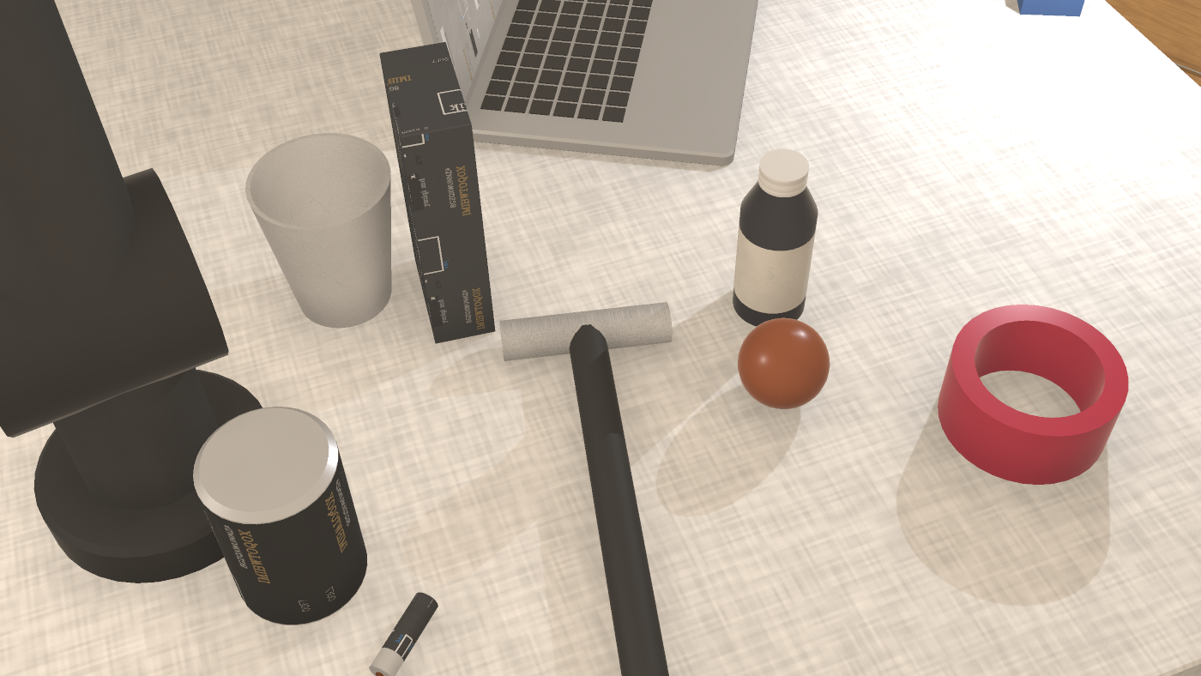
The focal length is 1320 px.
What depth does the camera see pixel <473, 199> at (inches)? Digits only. 31.0
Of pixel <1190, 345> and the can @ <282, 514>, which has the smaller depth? can @ <282, 514>
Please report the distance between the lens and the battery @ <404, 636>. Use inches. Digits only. 28.1
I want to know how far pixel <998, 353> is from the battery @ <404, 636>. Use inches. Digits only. 16.0
